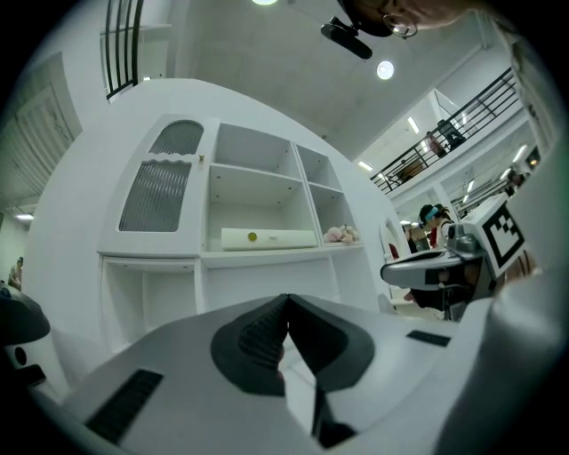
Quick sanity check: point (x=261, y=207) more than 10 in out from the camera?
yes
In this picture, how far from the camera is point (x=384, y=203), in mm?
1697 mm or so.
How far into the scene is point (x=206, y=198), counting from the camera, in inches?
Roughly 16.6 in.
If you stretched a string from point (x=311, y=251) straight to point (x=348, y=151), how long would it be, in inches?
It's about 216.5 in.
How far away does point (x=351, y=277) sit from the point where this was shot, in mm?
The depth is 665 mm.
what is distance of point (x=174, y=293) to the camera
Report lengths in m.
Its depth is about 0.386 m.
